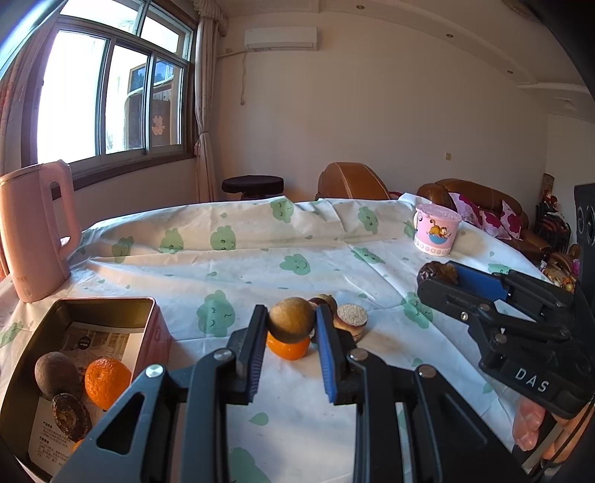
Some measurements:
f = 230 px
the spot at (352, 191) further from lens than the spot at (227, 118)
no
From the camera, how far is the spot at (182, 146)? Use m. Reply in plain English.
Its depth is about 1.88 m.
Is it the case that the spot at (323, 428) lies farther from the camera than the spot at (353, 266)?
no
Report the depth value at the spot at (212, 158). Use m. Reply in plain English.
Approximately 2.15 m.
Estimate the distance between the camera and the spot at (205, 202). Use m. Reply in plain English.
2.22 m.
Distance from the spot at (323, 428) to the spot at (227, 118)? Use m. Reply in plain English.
approx 2.70 m
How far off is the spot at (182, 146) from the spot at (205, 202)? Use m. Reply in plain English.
Somewhere around 0.65 m.
